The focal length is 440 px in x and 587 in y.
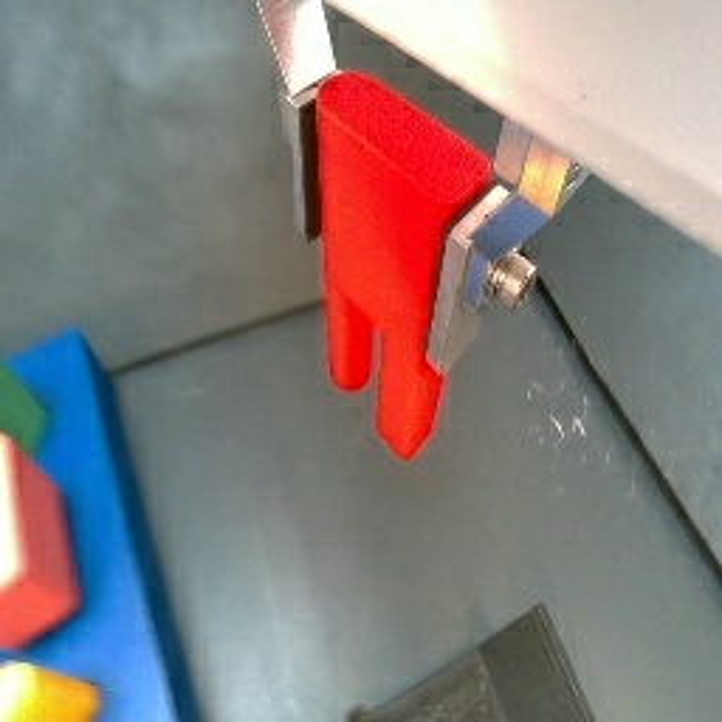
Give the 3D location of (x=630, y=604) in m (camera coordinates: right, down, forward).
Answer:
(0.162, 0.106, 0.255)

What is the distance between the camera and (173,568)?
260 mm

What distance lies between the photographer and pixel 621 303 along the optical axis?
0.310 metres

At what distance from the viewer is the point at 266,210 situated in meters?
0.319

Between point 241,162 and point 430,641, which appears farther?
point 241,162

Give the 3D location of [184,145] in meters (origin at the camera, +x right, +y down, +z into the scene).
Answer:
(-0.114, -0.111, 0.298)

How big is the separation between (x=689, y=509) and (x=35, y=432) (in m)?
0.380

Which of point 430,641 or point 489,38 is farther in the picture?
point 430,641

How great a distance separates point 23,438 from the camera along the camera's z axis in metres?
0.227

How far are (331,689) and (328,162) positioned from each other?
20.3cm

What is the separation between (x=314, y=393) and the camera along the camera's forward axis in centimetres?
31.4

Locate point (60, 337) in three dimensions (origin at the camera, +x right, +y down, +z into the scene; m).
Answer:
(-0.179, -0.012, 0.268)

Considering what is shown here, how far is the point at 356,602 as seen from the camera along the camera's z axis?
0.254 m

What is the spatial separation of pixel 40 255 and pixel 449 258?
0.954 ft

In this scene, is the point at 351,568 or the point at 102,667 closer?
the point at 102,667

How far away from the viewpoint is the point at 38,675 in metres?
0.153

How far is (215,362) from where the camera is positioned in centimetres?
32.3

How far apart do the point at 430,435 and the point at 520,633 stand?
0.353 feet

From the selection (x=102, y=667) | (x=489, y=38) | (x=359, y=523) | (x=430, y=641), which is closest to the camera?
(x=489, y=38)

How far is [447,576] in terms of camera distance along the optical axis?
0.856 feet

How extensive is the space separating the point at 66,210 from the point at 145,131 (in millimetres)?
64

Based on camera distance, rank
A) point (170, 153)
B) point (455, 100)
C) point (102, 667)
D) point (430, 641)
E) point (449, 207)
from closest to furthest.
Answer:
point (449, 207)
point (102, 667)
point (430, 641)
point (170, 153)
point (455, 100)

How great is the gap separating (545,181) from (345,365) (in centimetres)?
10.8
